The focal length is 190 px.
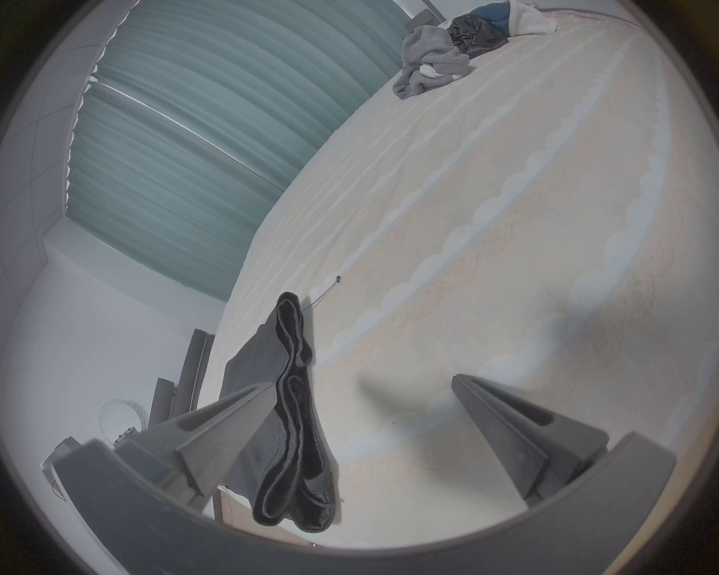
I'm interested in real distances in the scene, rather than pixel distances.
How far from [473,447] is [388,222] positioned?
17.4cm

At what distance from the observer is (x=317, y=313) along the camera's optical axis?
0.199 meters

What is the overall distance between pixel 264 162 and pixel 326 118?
56.2 cm

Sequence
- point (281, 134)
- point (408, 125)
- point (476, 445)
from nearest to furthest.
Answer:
point (476, 445) → point (408, 125) → point (281, 134)

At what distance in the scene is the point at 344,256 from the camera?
0.206 metres

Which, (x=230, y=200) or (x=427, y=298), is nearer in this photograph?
(x=427, y=298)

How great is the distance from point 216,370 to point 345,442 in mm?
568

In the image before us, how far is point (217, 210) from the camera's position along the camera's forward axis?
1369 mm

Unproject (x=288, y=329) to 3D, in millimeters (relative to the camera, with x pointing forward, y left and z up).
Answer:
(191, 72, -43)

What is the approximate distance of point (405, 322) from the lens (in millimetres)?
119

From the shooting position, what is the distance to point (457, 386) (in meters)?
0.078

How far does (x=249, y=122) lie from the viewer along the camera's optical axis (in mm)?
991

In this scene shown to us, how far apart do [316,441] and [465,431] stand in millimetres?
105

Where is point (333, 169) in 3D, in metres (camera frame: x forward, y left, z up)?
(0.436, 0.063, 0.295)

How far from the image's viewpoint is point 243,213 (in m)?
1.461

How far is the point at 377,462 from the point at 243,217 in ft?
6.125

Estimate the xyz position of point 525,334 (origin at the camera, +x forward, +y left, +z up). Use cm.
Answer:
(6.9, -7.4, -2.1)

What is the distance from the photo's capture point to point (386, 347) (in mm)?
121

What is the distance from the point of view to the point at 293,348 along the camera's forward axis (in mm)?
175

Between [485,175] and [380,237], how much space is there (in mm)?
101

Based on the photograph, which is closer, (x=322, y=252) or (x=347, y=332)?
(x=347, y=332)

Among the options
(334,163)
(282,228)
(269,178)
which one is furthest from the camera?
(269,178)

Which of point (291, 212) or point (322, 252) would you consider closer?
point (322, 252)
